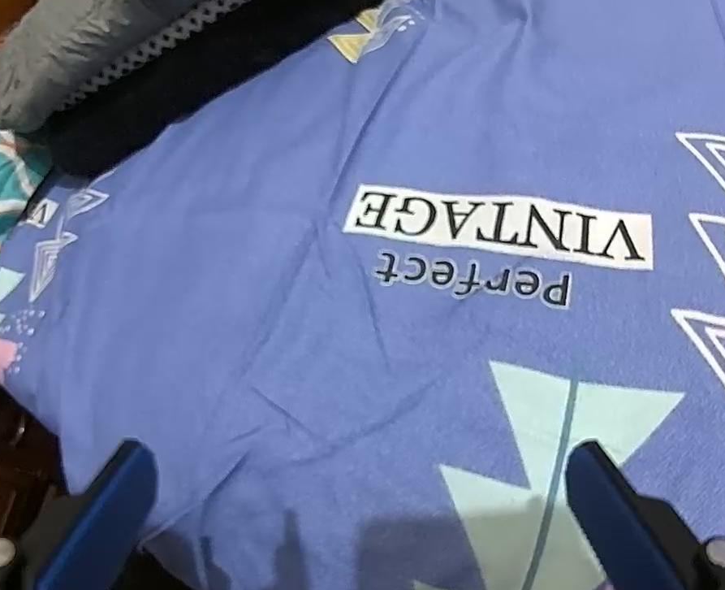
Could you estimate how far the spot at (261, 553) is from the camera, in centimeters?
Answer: 20.7 cm
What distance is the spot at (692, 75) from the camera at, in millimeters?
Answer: 256 mm
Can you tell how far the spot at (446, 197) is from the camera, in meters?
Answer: 0.275 m
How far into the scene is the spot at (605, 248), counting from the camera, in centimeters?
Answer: 22.5 cm
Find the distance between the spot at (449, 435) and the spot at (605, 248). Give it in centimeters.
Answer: 11.9 cm
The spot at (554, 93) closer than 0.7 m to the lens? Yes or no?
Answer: Yes
